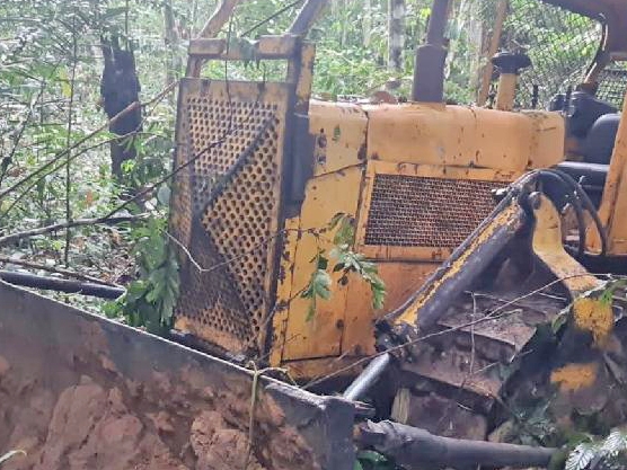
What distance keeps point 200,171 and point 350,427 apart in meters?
1.95

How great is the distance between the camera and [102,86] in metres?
6.61

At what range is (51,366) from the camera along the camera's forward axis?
2.88 m

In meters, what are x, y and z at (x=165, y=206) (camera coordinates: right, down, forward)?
(-0.69, -0.13, 4.01)

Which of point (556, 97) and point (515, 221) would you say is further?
point (556, 97)

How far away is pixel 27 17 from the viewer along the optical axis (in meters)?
5.05

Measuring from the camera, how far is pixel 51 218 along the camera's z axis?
552 centimetres

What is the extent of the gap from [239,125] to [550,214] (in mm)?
1374

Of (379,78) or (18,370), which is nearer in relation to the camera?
(18,370)

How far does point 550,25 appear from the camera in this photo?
5.48 m

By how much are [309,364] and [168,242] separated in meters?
0.83

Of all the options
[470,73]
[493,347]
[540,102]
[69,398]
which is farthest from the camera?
[470,73]

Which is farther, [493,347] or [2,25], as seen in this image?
[2,25]

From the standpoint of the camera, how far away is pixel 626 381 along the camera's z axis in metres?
3.47

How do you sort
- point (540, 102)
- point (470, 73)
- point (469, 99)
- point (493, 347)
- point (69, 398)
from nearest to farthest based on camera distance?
point (69, 398) → point (493, 347) → point (540, 102) → point (469, 99) → point (470, 73)

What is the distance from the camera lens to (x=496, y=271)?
374 cm

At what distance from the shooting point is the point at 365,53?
501 inches

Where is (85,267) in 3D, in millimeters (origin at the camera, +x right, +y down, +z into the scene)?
(-1464, 212, 5572)

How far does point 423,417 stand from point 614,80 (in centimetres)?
303

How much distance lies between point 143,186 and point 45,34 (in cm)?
147

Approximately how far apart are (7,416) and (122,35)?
130 inches

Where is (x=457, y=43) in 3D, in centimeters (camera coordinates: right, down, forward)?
(209, -277, 1247)

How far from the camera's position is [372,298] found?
11.8 ft
